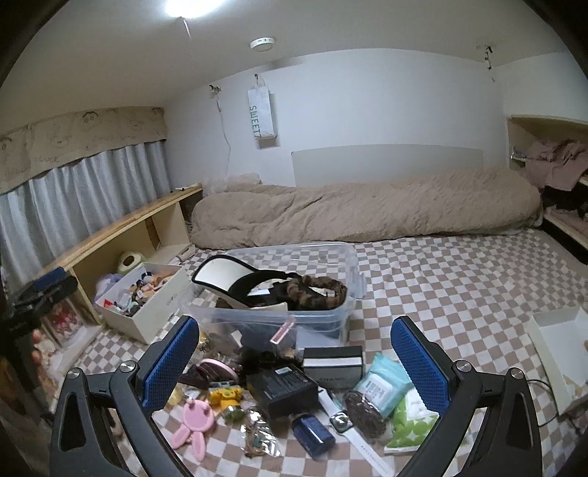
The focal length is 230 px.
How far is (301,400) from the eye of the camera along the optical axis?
33.9 cm

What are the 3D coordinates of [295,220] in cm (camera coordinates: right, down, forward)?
(1.0, -14.1, 106.4)

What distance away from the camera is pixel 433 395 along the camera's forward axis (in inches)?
2.46

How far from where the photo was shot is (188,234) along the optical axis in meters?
1.14

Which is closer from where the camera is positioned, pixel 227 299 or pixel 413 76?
pixel 227 299

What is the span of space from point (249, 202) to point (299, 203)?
0.25m

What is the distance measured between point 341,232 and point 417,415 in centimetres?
81.8

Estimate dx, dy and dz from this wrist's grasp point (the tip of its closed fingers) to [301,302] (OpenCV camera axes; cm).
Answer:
(1.7, 8.0, 37.3)

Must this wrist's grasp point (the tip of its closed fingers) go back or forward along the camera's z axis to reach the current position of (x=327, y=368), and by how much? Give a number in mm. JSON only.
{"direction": "forward", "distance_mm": 252}

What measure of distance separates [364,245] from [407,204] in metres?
0.28

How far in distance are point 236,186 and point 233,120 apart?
1.325 ft

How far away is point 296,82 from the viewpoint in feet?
3.25

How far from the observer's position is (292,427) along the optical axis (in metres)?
0.32

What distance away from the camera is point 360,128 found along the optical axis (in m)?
1.06

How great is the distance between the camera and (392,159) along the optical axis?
1104 millimetres

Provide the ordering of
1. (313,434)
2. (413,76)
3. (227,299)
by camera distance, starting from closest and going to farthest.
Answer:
(313,434) < (227,299) < (413,76)

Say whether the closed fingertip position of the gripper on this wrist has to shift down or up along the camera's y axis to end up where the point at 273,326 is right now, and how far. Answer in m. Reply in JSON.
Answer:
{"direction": "down", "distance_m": 0.111}

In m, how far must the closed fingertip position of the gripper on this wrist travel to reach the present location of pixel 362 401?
0.34

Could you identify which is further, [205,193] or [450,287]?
[205,193]

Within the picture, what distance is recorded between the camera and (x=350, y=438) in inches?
11.71

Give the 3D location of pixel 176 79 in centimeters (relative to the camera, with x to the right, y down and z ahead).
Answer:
(-60.8, -89.1, 80.6)

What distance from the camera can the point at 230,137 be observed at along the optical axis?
1177 millimetres

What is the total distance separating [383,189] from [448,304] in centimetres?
65.7

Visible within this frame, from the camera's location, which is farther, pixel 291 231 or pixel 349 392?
pixel 291 231

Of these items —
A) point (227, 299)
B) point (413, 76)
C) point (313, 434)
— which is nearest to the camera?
point (313, 434)

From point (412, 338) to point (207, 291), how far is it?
1.924ft

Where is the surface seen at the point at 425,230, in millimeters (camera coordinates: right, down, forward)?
(590, -88, 889)
